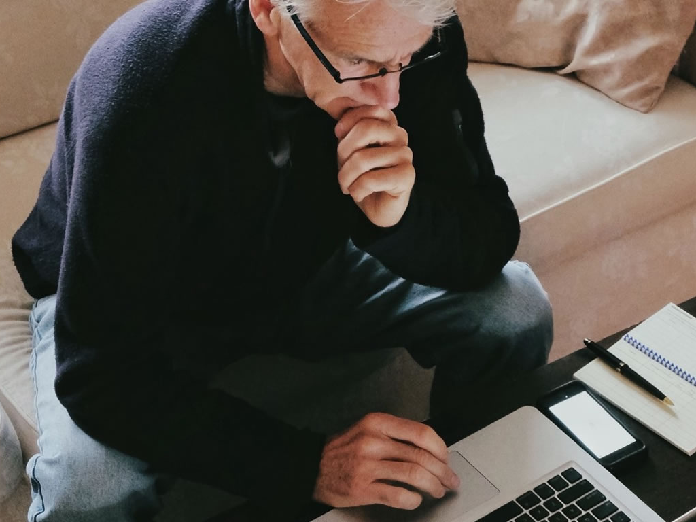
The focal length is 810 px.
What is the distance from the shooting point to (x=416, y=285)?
122cm

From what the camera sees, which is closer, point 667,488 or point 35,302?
point 667,488

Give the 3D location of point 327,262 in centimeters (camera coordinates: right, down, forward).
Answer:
(-3, 0, 125)

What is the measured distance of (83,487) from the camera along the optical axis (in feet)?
3.15

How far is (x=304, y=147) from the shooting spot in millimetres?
1031

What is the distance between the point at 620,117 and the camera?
1.55 m

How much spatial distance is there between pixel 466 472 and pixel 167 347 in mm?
456

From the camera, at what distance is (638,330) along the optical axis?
105cm

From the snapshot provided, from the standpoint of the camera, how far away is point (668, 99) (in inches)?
62.0

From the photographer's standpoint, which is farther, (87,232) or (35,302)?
(35,302)

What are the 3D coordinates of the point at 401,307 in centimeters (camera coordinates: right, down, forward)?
(8, 7, 121)

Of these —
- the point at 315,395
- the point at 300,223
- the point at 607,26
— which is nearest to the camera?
the point at 300,223

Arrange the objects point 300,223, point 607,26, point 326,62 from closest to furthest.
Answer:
point 326,62, point 300,223, point 607,26

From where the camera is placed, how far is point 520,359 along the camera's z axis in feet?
3.81

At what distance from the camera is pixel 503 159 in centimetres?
148

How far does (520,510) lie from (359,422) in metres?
0.20

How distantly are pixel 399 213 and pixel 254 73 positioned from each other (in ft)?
0.83

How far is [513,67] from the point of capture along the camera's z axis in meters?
1.73

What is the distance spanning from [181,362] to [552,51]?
100cm

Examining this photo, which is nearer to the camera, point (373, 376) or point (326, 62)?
point (326, 62)

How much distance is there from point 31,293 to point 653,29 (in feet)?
3.89

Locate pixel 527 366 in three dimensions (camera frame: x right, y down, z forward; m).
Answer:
(0.26, 0.15, 1.16)

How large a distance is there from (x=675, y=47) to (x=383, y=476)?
107 centimetres
